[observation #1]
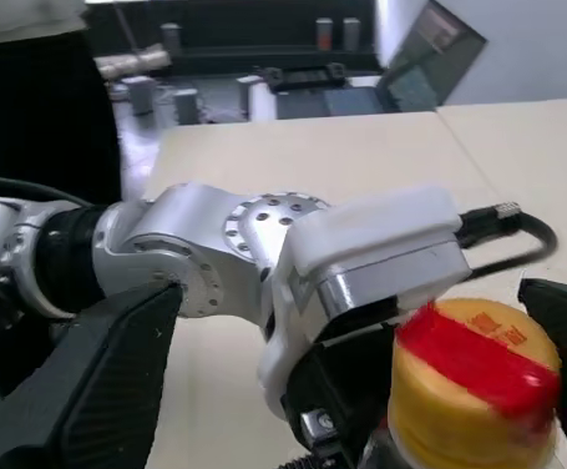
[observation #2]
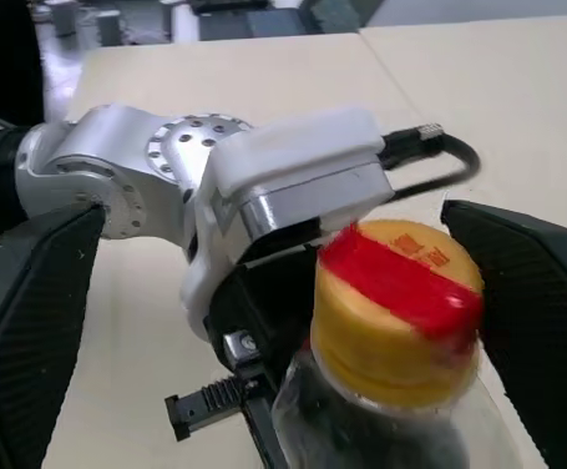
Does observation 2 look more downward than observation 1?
Yes.
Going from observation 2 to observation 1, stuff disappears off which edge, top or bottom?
Bottom.
